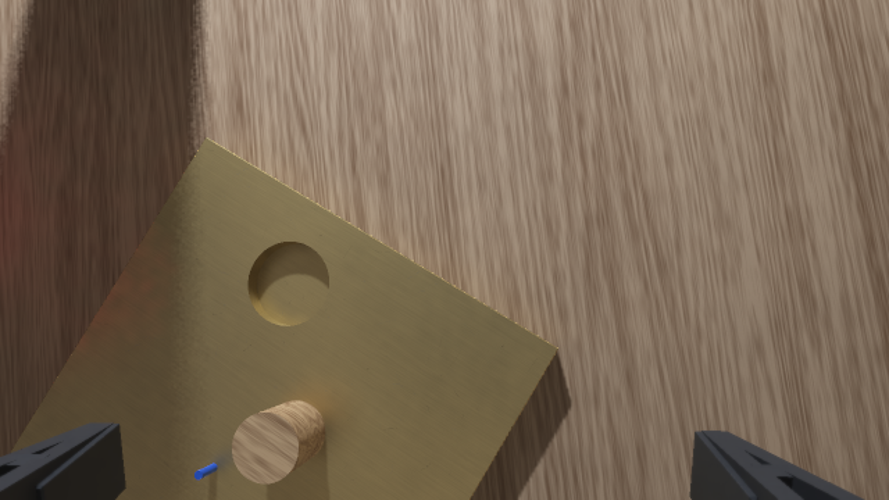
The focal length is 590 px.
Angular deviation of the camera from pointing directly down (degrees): 9
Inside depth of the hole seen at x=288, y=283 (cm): 1
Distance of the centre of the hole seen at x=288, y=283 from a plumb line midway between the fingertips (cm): 10
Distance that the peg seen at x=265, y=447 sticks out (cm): 4
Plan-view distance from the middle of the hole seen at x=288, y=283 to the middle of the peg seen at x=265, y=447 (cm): 7
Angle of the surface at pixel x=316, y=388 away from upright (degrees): 90
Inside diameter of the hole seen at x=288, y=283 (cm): 4
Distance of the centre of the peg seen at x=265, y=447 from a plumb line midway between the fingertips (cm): 9
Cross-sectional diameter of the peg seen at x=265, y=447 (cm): 3
